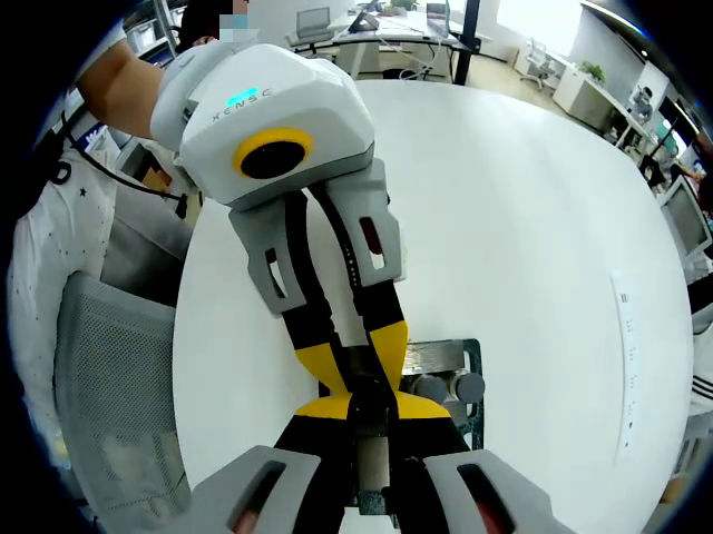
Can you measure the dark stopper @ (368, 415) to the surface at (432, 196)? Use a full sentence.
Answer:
The dark stopper @ (368, 415) and the surface at (432, 196) are 22.7 cm apart.
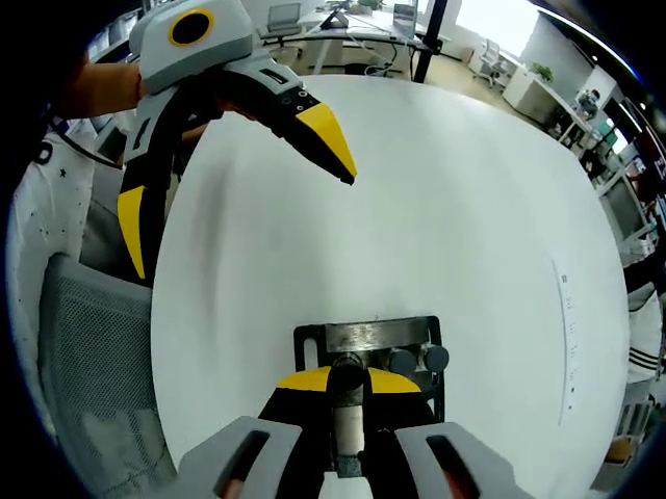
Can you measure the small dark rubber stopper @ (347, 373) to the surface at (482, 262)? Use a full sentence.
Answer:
The small dark rubber stopper @ (347, 373) and the surface at (482, 262) are 21.1 cm apart.
